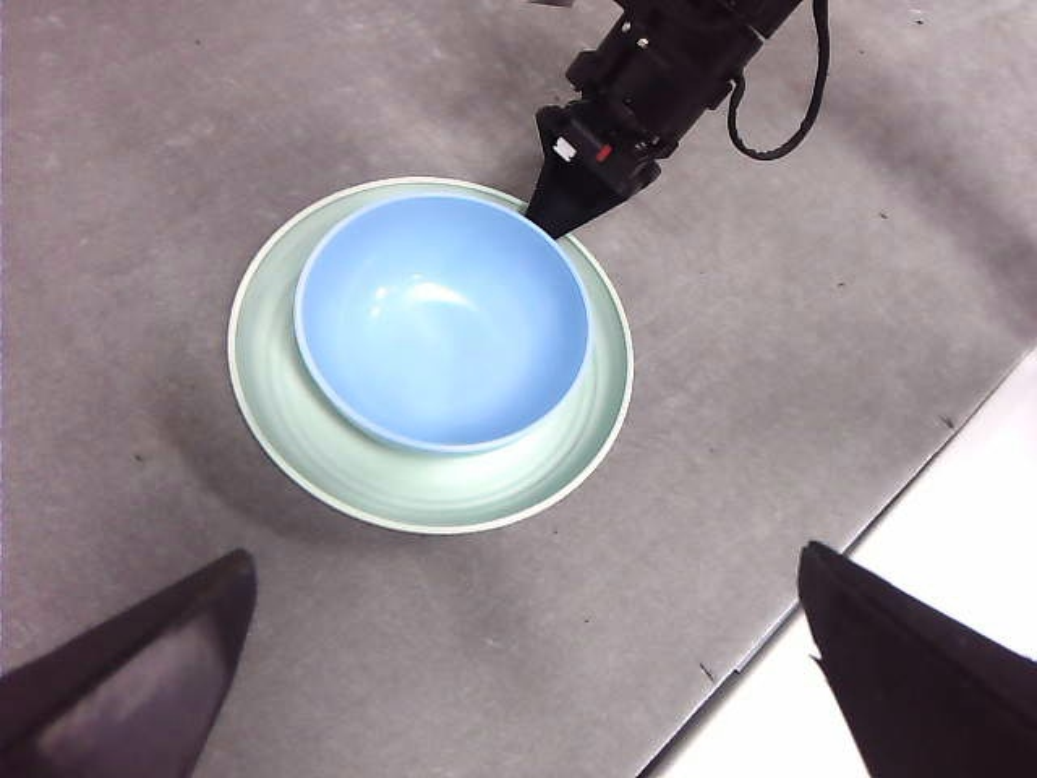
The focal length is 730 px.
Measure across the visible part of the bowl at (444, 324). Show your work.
Actual size ≈ 14.1 cm
Edges: (295, 324), (588, 324)
Size in the image = 588 - 295 = 293 px
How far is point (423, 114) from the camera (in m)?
0.485
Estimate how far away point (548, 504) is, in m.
0.338
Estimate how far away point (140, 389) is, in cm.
35.9
